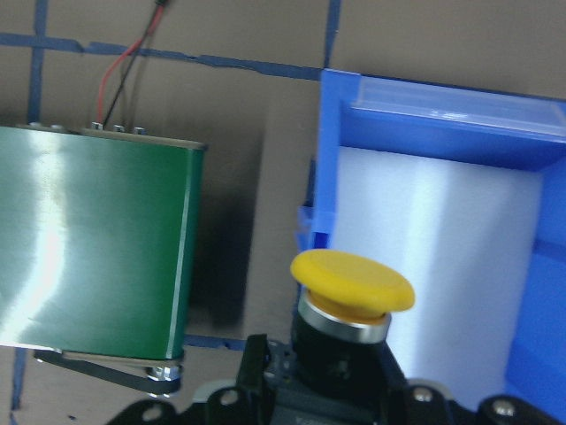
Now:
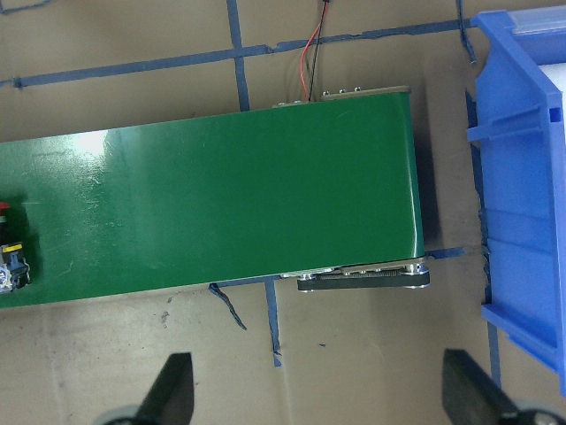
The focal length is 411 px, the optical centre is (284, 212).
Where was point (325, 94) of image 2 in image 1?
[94, 127]
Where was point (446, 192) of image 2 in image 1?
[260, 274]
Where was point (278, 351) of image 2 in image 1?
[17, 412]
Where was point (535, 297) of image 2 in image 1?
out of view
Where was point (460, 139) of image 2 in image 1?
[290, 215]
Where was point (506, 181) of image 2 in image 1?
hidden
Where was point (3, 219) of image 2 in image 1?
out of view
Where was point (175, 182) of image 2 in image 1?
out of view
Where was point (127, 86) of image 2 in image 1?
out of view
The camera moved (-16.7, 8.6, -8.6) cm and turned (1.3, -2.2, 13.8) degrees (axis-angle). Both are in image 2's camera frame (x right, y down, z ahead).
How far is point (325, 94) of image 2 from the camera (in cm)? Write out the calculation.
Same point in image 1: (94, 127)
Lens distortion: small
Corrected for the turn = (94, 127) rotated by (-1.3, 2.2, -13.8) degrees = (100, 183)
Parallax in x = 100 − 325 = -225 px
Pixels from centre = 100 − 284 = -184 px
Depth = (focal length × move right − pixels from centre × move ahead) / parallax = (411 × (-16.7) − (-184) × (-8.6)) / (-225) = (-6863.7 − 1582.4) / (-225) = -8446.1 / (-225) = 37.5 cm
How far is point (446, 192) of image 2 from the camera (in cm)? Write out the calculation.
Same point in image 1: (260, 274)
Lens distortion: small
Corrected for the turn = (260, 274) rotated by (-1.3, 2.2, -13.8) degrees = (292, 285)
Parallax in x = 292 − 446 = -154 px
Pixels from centre = 292 − 284 = 8 px
Depth = (focal length × move right − pixels from centre × move ahead) / parallax = (411 × (-16.7) − 8 × (-8.6)) / (-154) = (-6863.7 − (-68.8)) / (-154) = -6794.9 / (-154) = 44.1 cm
